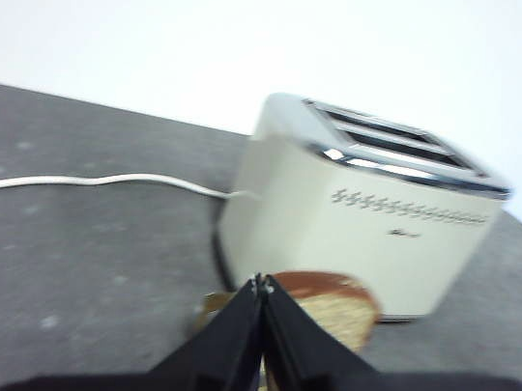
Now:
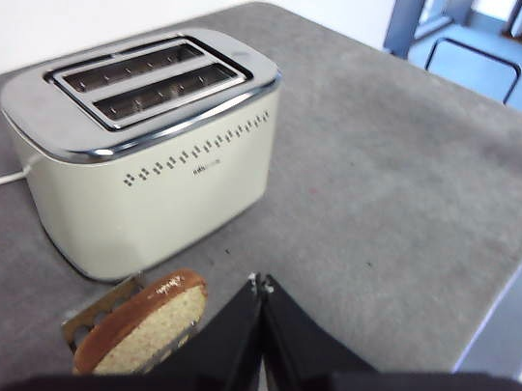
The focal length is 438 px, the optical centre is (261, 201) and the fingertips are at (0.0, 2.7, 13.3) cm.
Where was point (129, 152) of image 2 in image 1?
[353, 168]
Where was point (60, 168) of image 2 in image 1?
[290, 154]
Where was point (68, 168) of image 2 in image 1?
[295, 153]
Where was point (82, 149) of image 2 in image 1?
[319, 143]
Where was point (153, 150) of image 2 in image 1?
[374, 179]
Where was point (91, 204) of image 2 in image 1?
[292, 201]
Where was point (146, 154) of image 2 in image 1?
[366, 180]
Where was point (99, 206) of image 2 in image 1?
[296, 207]
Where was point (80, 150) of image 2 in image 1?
[317, 143]
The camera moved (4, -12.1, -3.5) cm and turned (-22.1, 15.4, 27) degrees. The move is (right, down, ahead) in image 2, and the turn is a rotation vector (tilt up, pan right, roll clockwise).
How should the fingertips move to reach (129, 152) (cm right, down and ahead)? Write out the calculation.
Same point in image 1: (353, 168)
Lens distortion: small
Corrected for the turn = (353, 168) rotated by (22.1, -15.4, -27) degrees = (170, -24)
Shift in y = -24 - 152 = -176 px
Pixels from centre = -24 - 201 = -225 px
Depth = (focal length · move down - pixels from centre · move ahead) / shift = (438 · (-12.1) - (-225) · (-3.5)) / (-176) = (-5299.8 - 787.5) / (-176) = -6087.3 / (-176) = 34.6 cm
Right of the camera = (x - centre x) · depth / focal length = (129 - 261) · 34.6 / 438 = -10.4 cm
Down from the camera = (y - centre y) · depth / focal length = (152 - 201) · 34.6 / 438 = -3.9 cm
From the fingertips = (right, down, depth) - fingertips = (-10.4, -3.9, 34.6) - (0.0, 2.7, 13.3) = (-10.4, -6.6, 21.3) cm
Would the fingertips close on that exact spot? no
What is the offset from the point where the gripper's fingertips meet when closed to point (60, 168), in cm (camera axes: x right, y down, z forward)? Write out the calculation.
Same point in image 1: (290, 154)
Lens distortion: small
Corrected for the turn = (290, 154) rotated by (22.1, -15.4, -27) degrees = (97, -12)
Shift in y = -12 - 168 = -180 px
Pixels from centre = -12 - 201 = -213 px
Depth = (focal length · move down - pixels from centre · move ahead) / shift = (438 · (-12.1) - (-213) · (-3.5)) / (-180) = (-5299.8 - 745.5) / (-180) = -6045.3 / (-180) = 33.6 cm
Right of the camera = (x - centre x) · depth / focal length = (60 - 261) · 33.6 / 438 = -15.4 cm
Down from the camera = (y - centre y) · depth / focal length = (168 - 201) · 33.6 / 438 = -2.5 cm
From the fingertips = (right, down, depth) - fingertips = (-15.4, -2.5, 33.6) - (0.0, 2.7, 13.3) = (-15.4, -5.2, 20.3) cm
Would the fingertips close on that exact spot? no
